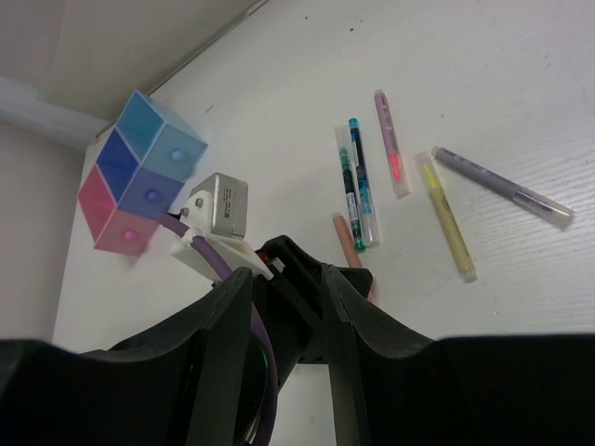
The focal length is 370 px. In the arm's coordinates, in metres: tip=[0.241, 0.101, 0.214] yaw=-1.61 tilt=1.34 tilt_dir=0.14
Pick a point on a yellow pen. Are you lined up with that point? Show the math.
Yellow pen: pixel (463, 260)
Spot straight below the gripper: (445, 323)
Error right in the image ≈ 0.024 m
Error up in the image ≈ 0.044 m
Image right, in the arm's axes = (cos(yaw), sin(yaw)) = (cos(-1.61), sin(-1.61)) = (-0.039, -0.999)
Image up, in the arm's axes = (-sin(yaw), cos(yaw)) = (0.999, -0.039)
Move = error right · image right + error up · image up = 0.024 · (-0.039, -0.999) + 0.044 · (0.999, -0.039) = (0.043, -0.026) m
New position = tip + move = (0.241, 0.101) + (0.043, -0.026) = (0.284, 0.075) m
Length of the move = √(0.043² + (-0.026)²) = 0.050 m
Lined up (within 0.02 m)? 0.050 ≥ 0.02, so no
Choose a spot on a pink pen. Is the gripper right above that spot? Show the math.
Pink pen: pixel (395, 163)
Spot straight below the gripper: (445, 323)
Error right in the image ≈ -0.018 m
Error up in the image ≈ 0.147 m
Image right, in the arm's axes = (cos(yaw), sin(yaw)) = (cos(-1.61), sin(-1.61)) = (-0.039, -0.999)
Image up, in the arm's axes = (-sin(yaw), cos(yaw)) = (0.999, -0.039)
Move = error right · image right + error up · image up = -0.018 · (-0.039, -0.999) + 0.147 · (0.999, -0.039) = (0.148, 0.012) m
New position = tip + move = (0.241, 0.101) + (0.148, 0.012) = (0.389, 0.113) m
Length of the move = √(0.148² + 0.012²) = 0.148 m
Lined up (within 0.02 m)? 0.148 ≥ 0.02, so no
